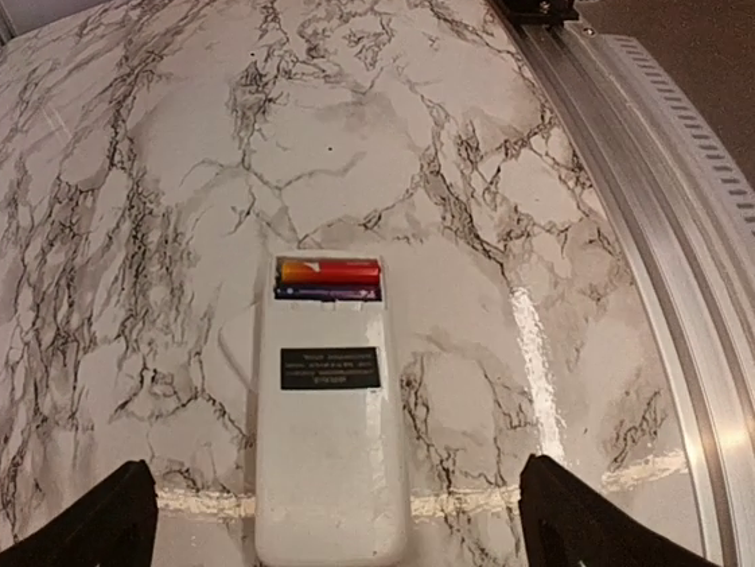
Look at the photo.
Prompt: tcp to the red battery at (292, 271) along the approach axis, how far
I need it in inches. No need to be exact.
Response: around 4 in

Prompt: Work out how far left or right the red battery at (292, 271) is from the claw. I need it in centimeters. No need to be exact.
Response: left 2 cm

